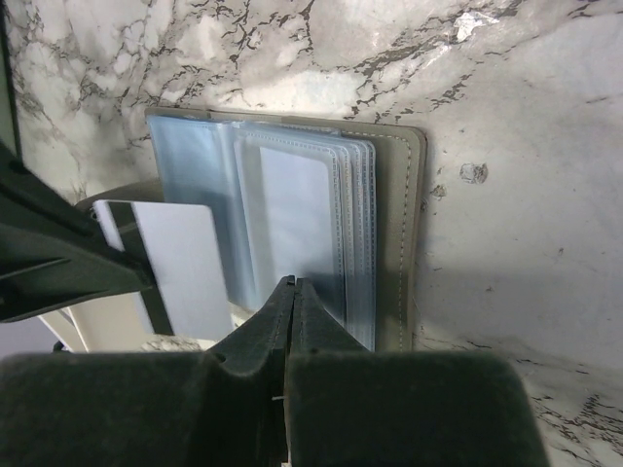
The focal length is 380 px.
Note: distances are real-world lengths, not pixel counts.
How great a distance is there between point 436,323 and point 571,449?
2.15 inches

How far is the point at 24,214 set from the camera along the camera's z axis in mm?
168

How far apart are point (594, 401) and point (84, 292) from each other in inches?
8.21

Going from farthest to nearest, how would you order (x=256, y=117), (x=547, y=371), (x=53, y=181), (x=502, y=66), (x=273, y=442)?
1. (x=53, y=181)
2. (x=256, y=117)
3. (x=547, y=371)
4. (x=502, y=66)
5. (x=273, y=442)

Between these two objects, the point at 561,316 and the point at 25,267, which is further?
the point at 25,267

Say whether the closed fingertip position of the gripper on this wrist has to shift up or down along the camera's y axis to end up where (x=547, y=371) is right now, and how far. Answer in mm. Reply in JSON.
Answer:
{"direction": "down", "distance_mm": 21}

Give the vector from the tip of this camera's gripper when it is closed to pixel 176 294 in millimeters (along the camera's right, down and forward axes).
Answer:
(-64, 10, 44)

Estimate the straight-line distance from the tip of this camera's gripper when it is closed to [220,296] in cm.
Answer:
5.9

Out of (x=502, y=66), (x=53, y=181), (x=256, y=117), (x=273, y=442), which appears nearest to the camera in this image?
(x=273, y=442)

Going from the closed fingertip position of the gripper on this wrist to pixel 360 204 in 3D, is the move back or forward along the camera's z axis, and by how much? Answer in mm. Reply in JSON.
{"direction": "back", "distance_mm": 28}

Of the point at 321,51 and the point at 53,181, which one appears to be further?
the point at 53,181

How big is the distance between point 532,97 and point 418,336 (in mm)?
89

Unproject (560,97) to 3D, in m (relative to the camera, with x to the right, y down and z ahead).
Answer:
(0.057, -0.032, 0.087)

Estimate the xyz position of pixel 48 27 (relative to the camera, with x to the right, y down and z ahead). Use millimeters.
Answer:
(-185, -145, 261)

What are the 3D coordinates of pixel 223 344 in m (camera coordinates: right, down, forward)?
(-0.020, 0.024, 0.084)

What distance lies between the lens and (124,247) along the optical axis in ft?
0.591

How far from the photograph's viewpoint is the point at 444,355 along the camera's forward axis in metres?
0.033

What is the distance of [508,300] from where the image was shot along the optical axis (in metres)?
0.114

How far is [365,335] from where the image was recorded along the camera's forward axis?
14.5cm

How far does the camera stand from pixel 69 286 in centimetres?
18.3

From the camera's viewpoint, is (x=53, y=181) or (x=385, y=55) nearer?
(x=385, y=55)

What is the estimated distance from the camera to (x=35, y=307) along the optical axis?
0.607 feet

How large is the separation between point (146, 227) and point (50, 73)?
210 millimetres

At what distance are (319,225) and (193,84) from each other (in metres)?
0.099

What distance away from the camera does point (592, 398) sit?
108 millimetres

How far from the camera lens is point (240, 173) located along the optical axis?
15.6 centimetres

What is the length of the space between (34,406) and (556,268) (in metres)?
0.113
